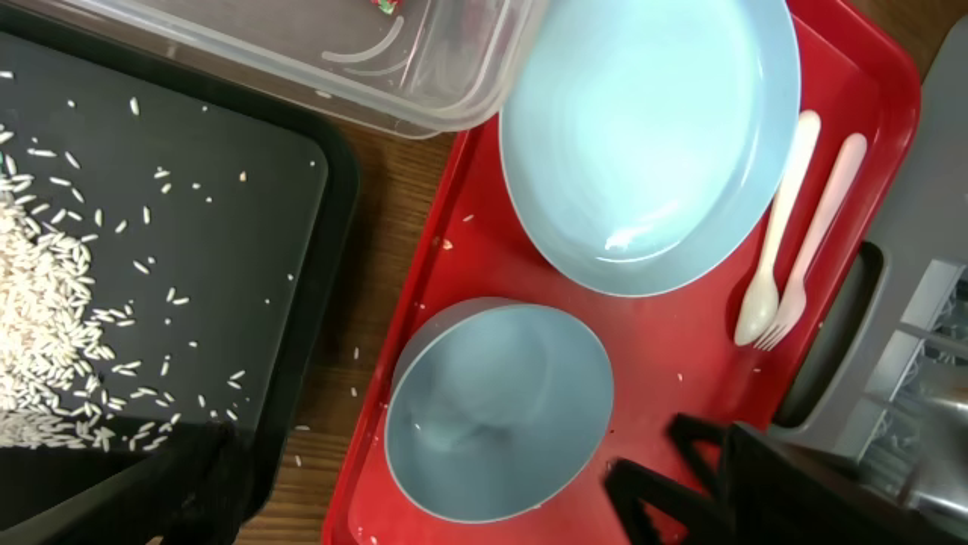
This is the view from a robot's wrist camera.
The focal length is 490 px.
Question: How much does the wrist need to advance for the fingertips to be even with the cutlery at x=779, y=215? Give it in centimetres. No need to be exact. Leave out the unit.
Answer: 23

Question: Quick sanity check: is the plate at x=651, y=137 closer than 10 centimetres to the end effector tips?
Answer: Nope

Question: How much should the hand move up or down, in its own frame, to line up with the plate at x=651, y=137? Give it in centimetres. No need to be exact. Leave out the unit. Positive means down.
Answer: -2

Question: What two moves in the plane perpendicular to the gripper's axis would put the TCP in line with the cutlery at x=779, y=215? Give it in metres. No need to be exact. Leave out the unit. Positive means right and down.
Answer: [0.19, 0.03]

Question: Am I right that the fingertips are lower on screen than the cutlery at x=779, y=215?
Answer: Yep

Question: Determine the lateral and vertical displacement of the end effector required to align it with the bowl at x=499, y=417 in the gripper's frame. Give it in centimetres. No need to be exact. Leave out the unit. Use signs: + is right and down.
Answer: [1, 13]

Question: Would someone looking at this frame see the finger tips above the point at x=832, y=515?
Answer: Yep

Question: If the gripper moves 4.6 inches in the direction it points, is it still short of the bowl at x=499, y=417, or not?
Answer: Yep

